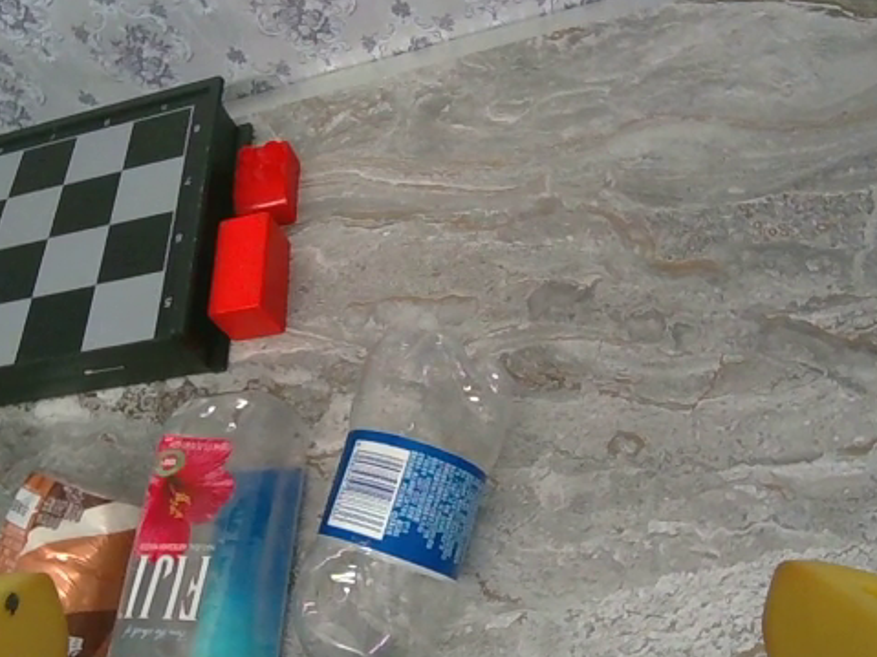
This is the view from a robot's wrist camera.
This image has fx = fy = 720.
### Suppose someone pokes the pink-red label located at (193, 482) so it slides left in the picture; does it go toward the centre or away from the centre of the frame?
away from the centre

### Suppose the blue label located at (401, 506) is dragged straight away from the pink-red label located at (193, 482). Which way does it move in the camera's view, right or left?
right

